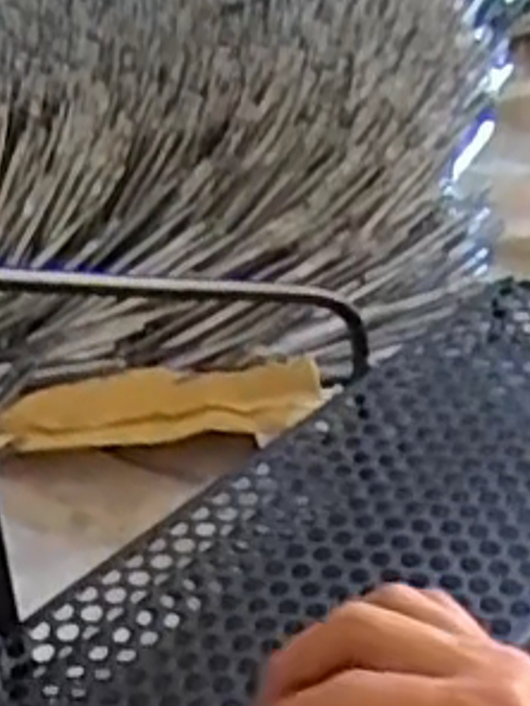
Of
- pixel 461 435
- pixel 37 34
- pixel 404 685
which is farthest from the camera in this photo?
pixel 37 34

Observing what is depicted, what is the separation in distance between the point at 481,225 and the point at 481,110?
13.1 centimetres

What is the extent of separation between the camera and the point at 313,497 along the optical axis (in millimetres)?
521

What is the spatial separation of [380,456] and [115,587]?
12.6 centimetres

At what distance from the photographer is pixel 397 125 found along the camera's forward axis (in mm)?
794

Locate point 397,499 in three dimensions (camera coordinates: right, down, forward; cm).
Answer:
(5.1, 5.7, 52.1)

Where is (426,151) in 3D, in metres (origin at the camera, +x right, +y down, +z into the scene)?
(0.092, -0.115, 0.791)

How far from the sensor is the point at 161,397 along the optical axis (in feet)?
2.086

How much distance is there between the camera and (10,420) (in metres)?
0.658

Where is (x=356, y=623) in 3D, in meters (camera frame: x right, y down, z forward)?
(0.028, 0.082, 0.402)

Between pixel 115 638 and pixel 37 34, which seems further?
pixel 37 34

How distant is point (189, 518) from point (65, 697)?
3.90 inches

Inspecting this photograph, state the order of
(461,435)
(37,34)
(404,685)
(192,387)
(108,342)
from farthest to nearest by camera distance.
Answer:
(37,34), (108,342), (192,387), (461,435), (404,685)

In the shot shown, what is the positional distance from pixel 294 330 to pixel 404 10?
29.4 centimetres

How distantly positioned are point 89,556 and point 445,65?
17.30 inches

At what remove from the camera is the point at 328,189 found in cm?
75.5

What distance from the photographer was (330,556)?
494mm

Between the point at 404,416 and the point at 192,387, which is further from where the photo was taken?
the point at 192,387

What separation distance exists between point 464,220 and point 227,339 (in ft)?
0.624

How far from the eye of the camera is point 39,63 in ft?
2.486

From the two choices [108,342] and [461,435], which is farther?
[108,342]

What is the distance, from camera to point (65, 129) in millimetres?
741

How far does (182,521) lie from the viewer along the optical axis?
515mm
